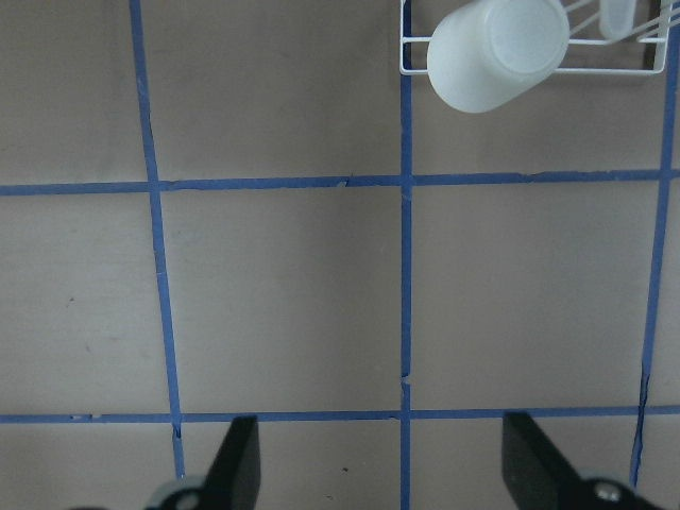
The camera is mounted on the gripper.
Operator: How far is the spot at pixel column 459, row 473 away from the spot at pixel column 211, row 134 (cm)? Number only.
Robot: 42.6
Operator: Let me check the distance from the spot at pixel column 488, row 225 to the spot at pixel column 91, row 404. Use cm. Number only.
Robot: 44.2
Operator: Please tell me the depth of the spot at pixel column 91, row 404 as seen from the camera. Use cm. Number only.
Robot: 51.4
